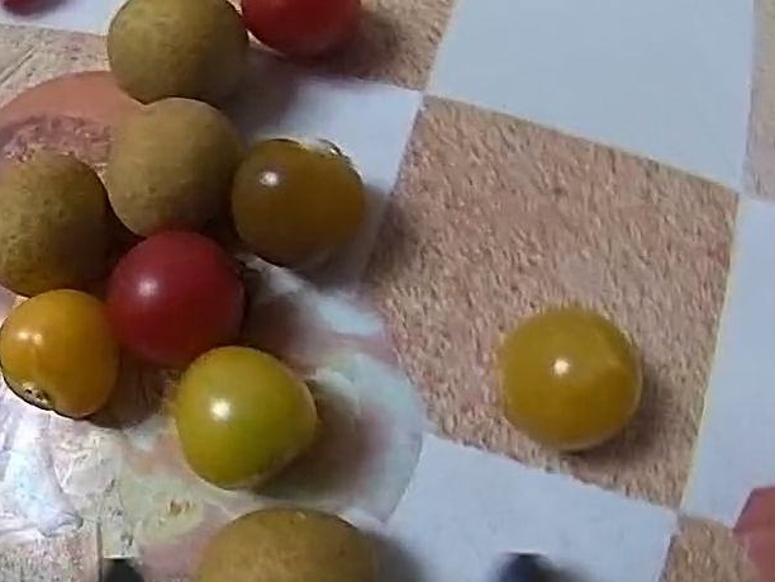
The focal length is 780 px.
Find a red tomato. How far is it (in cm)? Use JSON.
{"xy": [171, 296], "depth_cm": 12.2}
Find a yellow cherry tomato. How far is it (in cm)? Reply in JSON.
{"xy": [565, 364], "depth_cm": 11.3}
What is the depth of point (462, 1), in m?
0.149
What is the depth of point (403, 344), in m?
0.135
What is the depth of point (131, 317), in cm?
12.4
